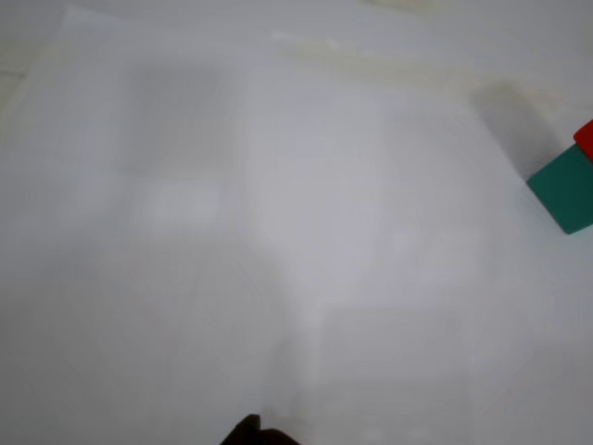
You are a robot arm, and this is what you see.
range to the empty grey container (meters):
Not found
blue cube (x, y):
(565, 190)
